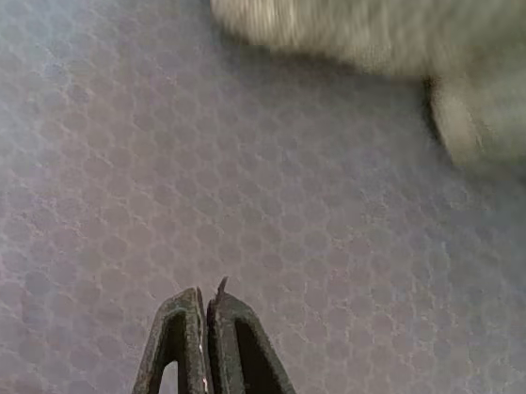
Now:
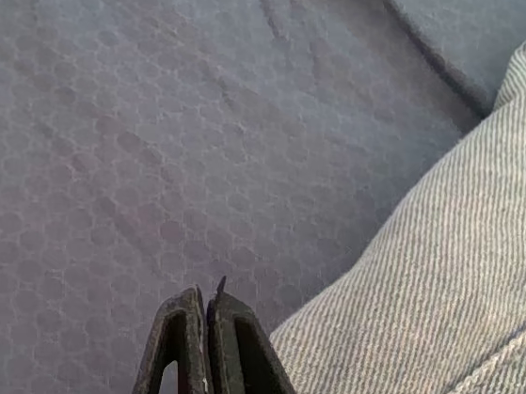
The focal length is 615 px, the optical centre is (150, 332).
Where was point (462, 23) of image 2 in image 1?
out of view
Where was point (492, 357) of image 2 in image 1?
out of view
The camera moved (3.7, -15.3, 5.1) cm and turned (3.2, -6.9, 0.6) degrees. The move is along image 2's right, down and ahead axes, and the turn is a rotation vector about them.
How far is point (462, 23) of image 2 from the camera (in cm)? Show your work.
Same point in image 1: out of view, so can't triangulate
Depth by eye ≈ 18.0 cm
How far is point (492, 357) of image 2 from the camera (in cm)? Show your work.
Same point in image 1: out of view, so can't triangulate
Depth by eye ≈ 12.8 cm
